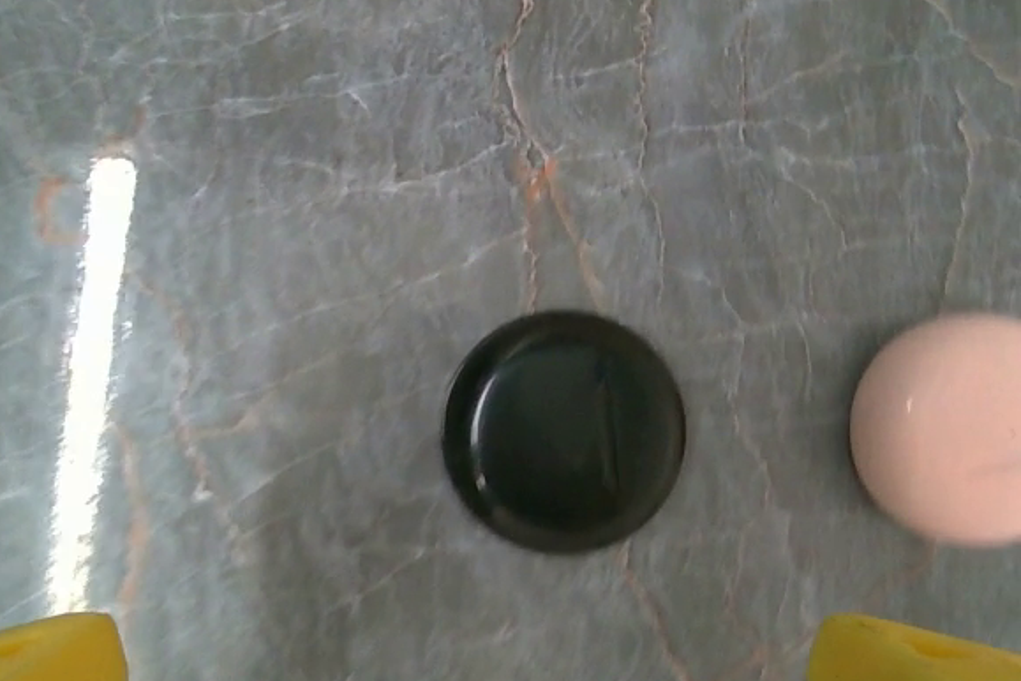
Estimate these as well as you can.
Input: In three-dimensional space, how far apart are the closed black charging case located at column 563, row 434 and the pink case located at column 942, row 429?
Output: 78 millimetres
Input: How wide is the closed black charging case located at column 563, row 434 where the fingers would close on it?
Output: 49 millimetres
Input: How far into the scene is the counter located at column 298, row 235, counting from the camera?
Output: 145 millimetres
